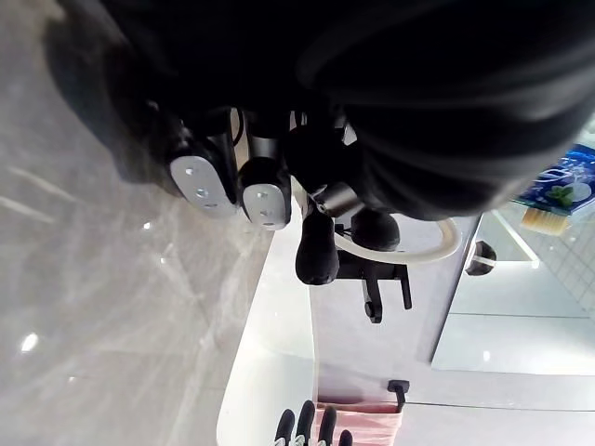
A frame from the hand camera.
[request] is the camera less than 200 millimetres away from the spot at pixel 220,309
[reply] Yes
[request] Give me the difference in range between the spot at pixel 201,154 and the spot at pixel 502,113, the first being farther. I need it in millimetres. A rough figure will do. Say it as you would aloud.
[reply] Forty-five millimetres
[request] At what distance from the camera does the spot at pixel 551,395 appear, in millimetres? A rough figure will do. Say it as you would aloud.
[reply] Eight hundred thirty-seven millimetres
